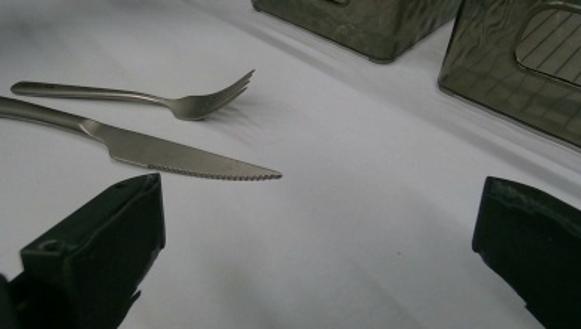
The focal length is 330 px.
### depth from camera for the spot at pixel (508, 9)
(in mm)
153 mm, roughly.

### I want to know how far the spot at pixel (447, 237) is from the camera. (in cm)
13.8 cm or so.

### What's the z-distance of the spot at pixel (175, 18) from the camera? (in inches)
Maybe 11.5 in.

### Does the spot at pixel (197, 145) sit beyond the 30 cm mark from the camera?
no

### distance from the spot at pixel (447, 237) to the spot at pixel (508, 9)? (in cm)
Somewhere around 11.1 cm.

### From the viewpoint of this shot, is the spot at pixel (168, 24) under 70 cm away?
yes

